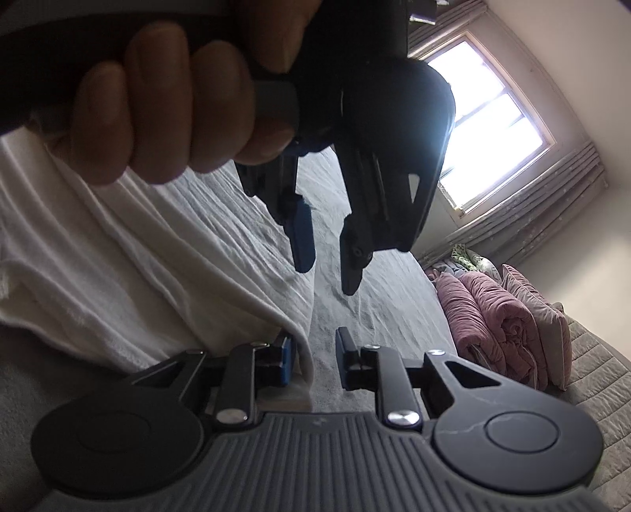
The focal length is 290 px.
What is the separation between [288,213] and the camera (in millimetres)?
175

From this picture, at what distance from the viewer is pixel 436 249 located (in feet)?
7.484

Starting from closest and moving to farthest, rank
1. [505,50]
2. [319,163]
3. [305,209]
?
[305,209]
[319,163]
[505,50]

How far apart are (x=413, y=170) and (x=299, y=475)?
101 mm

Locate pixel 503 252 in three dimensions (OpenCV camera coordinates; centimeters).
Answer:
(167.0, -8.4, 225.3)

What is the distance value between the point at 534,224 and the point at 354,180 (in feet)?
9.144

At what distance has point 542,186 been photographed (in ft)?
6.419

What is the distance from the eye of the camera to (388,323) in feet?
1.269

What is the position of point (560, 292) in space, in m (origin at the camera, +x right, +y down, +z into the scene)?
(1.718, 0.216, 1.538)

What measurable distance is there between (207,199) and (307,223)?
6.8 centimetres

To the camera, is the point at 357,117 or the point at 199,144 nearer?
the point at 199,144

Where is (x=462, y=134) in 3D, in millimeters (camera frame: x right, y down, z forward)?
(1370, -1201, 2332)

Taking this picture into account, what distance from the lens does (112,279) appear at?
94 millimetres

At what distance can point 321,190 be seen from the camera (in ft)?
1.766

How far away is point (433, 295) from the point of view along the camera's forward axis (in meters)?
1.208

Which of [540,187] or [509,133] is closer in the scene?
[540,187]

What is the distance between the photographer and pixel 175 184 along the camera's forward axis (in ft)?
0.522

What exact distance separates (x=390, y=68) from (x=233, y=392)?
0.110 meters

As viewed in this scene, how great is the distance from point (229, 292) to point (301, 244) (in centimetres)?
7.2

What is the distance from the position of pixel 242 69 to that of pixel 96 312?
0.298 ft

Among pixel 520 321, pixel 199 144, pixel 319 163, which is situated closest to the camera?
pixel 199 144

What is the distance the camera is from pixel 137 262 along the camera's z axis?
0.350 feet

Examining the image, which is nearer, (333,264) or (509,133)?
(333,264)
